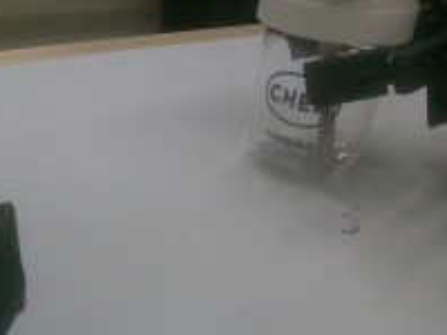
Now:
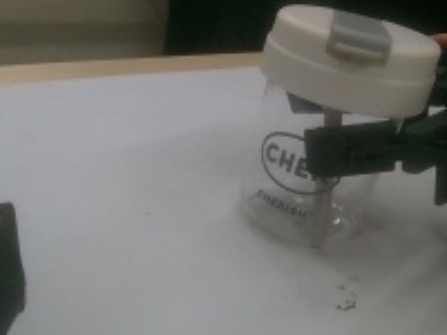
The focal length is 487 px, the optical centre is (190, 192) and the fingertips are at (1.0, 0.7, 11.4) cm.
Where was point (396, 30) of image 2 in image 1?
out of view
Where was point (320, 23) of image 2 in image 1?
out of view
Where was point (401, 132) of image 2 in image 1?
[392, 61]
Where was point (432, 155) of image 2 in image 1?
[421, 74]
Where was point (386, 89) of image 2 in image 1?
[374, 18]
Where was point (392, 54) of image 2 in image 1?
out of view
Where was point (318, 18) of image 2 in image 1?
out of view
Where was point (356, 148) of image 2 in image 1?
[351, 73]
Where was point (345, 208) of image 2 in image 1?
[347, 145]
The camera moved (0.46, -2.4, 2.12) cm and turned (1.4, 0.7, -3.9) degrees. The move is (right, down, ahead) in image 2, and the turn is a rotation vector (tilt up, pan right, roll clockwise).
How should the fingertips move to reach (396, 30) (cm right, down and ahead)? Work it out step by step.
Same point in image 1: out of view, so can't triangulate
Estimated depth ≈ 23.4 cm
Right of the camera ≈ 10.0 cm
Down from the camera ≈ -7.9 cm
Offset = (right, down, depth) − fingertips = (10.0, -7.9, 23.4) − (1.0, 0.7, 11.4) = (9.0, -8.6, 12.0) cm
Between the fingers? no
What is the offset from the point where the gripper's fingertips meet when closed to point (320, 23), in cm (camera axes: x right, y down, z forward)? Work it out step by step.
Same point in image 1: out of view, so can't triangulate
Estimated depth ≈ 21.5 cm
Right of the camera = (x − centre x) × depth / focal length = (320 − 190) × 21.5 / 487 = 5.7 cm
Down from the camera = (y − centre y) × depth / focal length = (23 − 192) × 21.5 / 487 = -7.5 cm
Offset = (right, down, depth) − fingertips = (5.7, -7.5, 21.5) − (1.0, 0.7, 11.4) = (4.7, -8.2, 10.1) cm
Between the fingers? no
